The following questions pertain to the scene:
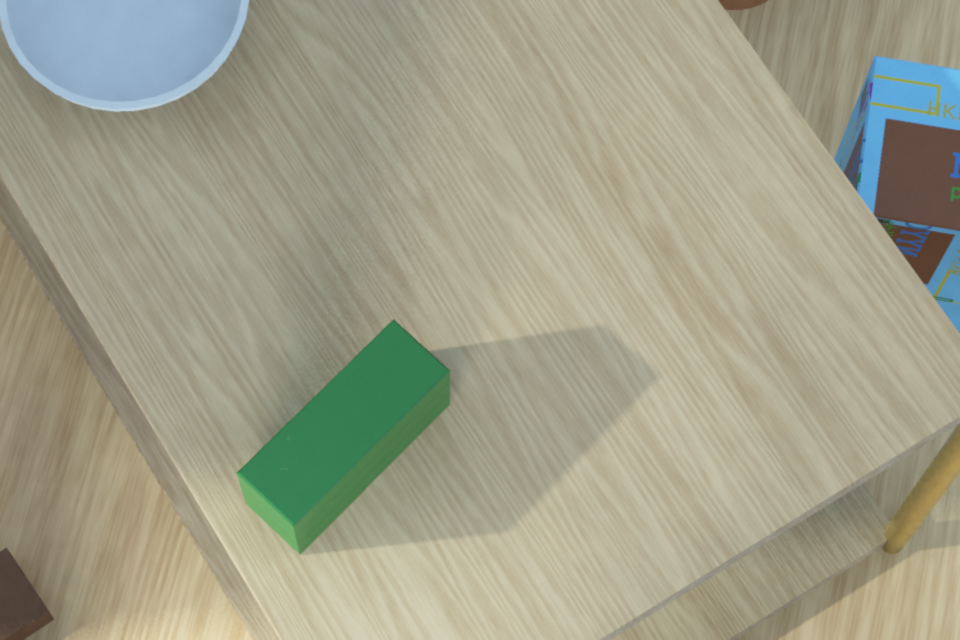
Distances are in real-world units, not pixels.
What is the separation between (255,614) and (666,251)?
29.2 centimetres

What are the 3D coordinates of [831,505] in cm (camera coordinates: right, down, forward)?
(16.3, 8.6, 111.1)

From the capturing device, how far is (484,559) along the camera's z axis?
0.878 metres

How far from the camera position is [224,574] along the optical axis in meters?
1.097

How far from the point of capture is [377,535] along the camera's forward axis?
2.887 feet

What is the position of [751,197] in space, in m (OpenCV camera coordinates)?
(0.105, -0.047, 0.926)

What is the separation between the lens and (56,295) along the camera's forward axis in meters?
1.140

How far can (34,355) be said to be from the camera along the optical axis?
114.6 centimetres

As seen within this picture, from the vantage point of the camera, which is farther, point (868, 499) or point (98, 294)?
point (868, 499)

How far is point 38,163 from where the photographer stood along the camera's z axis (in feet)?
3.040

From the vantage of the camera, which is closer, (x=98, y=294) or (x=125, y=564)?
(x=98, y=294)

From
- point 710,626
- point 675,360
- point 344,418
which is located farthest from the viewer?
point 710,626

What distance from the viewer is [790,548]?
3.623 ft

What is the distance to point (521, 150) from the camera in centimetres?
93.1

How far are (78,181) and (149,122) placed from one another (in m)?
0.036

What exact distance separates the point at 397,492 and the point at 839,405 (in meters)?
0.168

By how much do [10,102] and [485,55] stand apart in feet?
0.611

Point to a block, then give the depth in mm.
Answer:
(345, 436), 847 mm
